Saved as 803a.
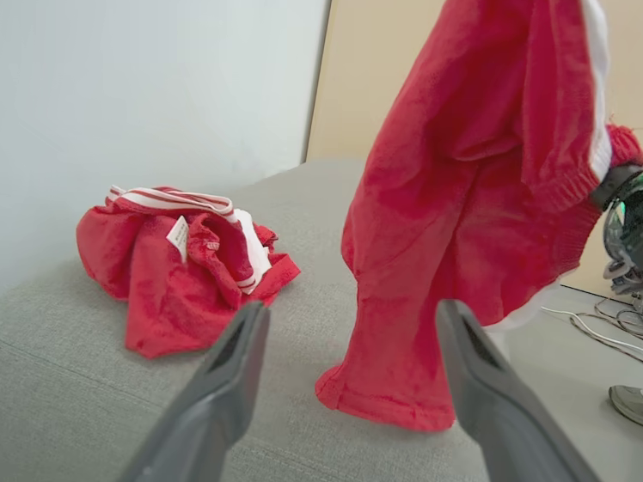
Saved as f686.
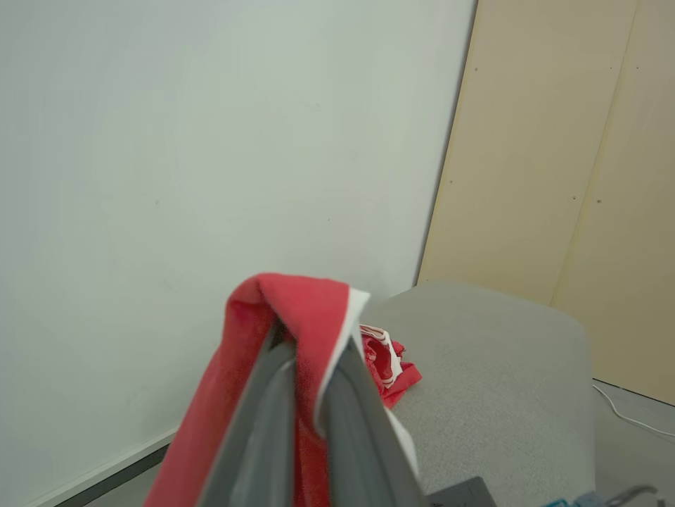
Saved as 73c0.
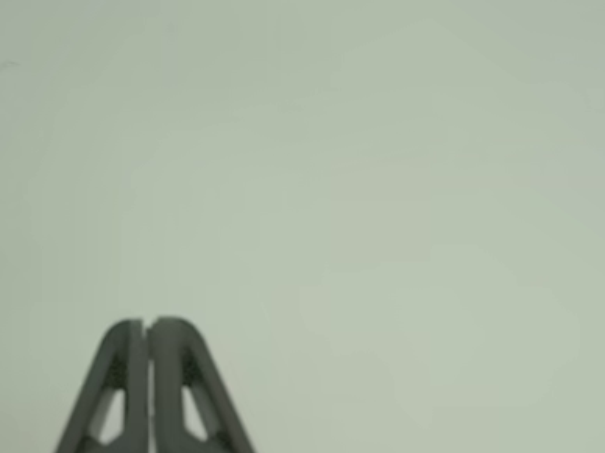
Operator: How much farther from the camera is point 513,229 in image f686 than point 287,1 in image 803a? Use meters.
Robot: 0.228 m.
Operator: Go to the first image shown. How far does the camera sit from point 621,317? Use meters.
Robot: 1.305 m.
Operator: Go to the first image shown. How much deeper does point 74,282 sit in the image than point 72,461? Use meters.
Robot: 0.095 m.
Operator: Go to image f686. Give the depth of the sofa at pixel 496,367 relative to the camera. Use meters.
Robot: 0.689 m.
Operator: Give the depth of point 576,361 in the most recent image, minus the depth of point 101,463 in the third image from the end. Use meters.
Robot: 0.487 m.
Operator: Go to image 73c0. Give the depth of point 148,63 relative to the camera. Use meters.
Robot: 0.612 m.
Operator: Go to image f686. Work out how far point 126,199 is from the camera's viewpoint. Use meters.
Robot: 0.551 m.
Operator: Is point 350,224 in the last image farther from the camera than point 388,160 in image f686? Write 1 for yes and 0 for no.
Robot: 0
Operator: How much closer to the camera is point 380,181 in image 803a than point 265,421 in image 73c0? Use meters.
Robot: 0.587 m.
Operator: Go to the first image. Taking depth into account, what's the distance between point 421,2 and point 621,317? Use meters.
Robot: 1.182 m.
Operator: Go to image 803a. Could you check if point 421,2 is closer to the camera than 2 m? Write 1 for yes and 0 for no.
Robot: 1
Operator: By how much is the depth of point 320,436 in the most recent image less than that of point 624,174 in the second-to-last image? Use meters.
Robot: 0.425 m.
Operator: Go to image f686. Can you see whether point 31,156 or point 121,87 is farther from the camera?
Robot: Point 121,87.
